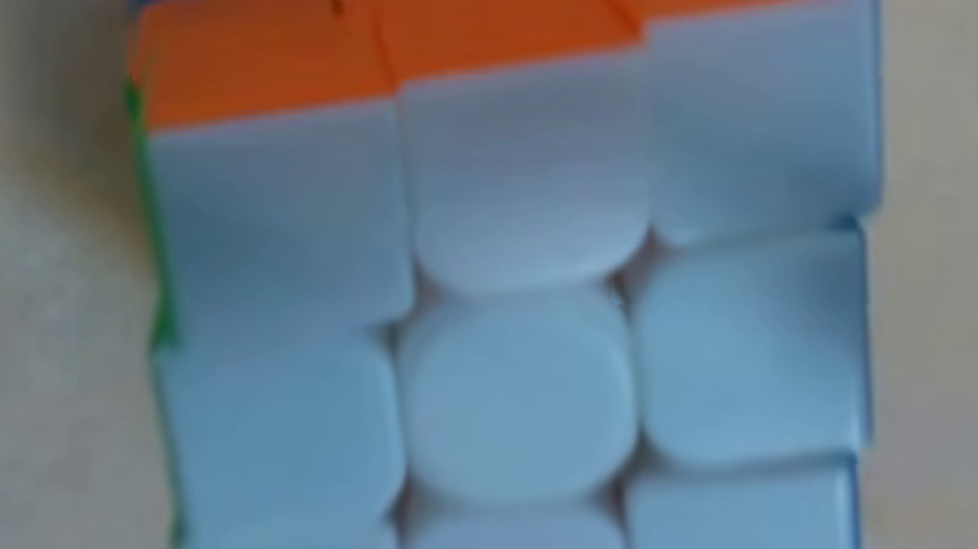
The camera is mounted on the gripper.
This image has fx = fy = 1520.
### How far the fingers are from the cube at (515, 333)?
15 millimeters

